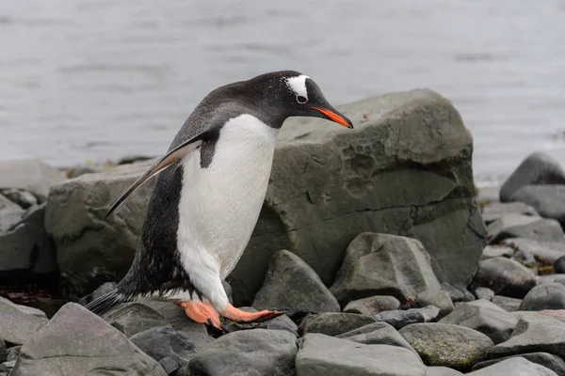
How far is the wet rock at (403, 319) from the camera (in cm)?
1107.0
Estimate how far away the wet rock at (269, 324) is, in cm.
1075.0
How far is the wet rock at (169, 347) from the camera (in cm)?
948.4
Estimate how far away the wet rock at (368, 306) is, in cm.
1190.6
